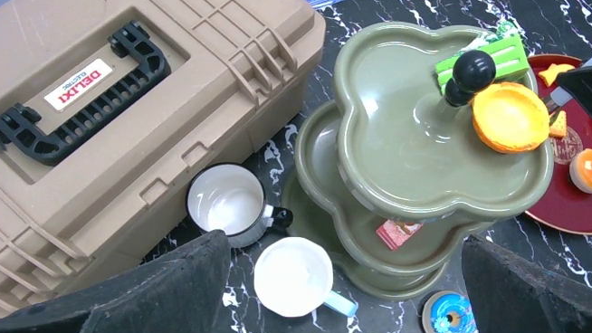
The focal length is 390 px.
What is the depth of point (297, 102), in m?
0.525
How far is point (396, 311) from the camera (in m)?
0.522
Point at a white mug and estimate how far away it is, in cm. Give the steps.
Position in the image: (291, 268)
Edge pixels: (304, 238), (305, 314)
Size in the image = √((305 − 304)² + (314 − 238)²) = 76 px
Real size ≈ 7.8 cm
Depth = focal length × real size ÷ size in the image = 390 × 7.8 ÷ 76 = 40.0 cm
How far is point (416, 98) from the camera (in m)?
0.336
